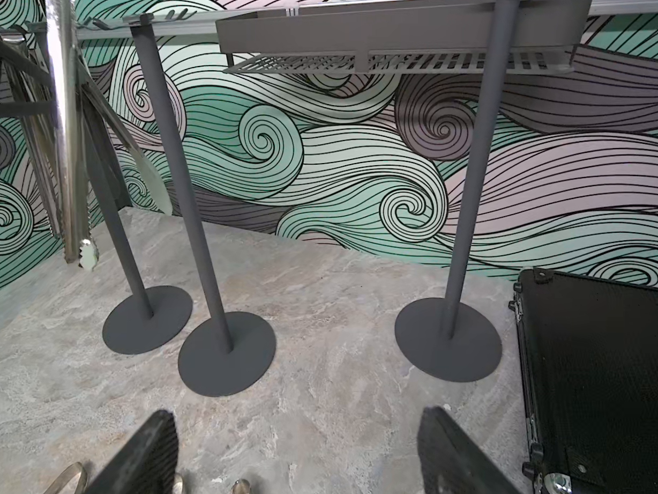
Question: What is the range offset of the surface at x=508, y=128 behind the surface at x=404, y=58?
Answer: 149 millimeters

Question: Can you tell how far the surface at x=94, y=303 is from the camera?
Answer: 589 millimeters

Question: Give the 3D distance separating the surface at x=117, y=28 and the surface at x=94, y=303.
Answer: 480 millimeters

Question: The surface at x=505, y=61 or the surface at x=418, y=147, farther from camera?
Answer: The surface at x=418, y=147

